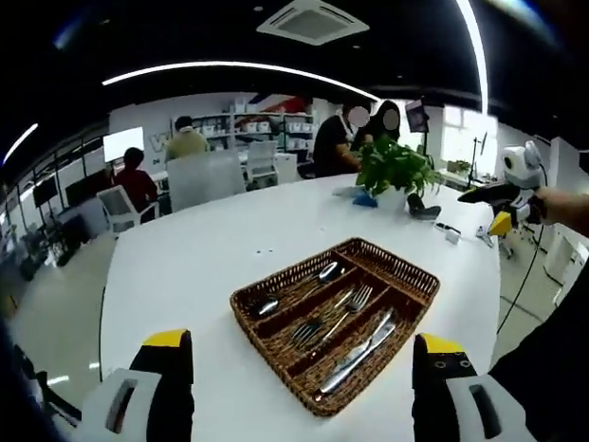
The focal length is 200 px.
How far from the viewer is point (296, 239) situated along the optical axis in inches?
23.57

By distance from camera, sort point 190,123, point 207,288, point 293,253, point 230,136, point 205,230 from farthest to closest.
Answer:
1. point 230,136
2. point 190,123
3. point 205,230
4. point 293,253
5. point 207,288

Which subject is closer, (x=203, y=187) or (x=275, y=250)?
(x=275, y=250)

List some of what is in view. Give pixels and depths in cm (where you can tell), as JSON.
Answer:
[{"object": "large white table", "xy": [227, 248], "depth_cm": 55.5}, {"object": "ceiling air-conditioning cassette", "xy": [311, 20]}]

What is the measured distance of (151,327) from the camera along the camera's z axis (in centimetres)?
28.4

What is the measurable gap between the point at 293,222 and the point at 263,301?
0.38 metres

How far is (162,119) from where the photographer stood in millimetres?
3660

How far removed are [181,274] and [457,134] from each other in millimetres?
5594

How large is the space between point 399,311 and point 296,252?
0.994 feet

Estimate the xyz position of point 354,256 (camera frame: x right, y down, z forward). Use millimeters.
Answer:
(155, 91, 499)

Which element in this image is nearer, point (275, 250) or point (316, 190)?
point (275, 250)

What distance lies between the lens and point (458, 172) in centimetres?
283.7

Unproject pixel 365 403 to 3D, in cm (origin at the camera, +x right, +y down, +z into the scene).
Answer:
(9.4, 24.5, 17.4)

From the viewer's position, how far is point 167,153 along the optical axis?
175.6 cm

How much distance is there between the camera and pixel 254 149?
2532 mm

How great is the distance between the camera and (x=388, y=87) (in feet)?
12.09

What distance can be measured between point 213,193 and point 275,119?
295.5 centimetres

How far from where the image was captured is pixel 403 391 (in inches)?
6.99
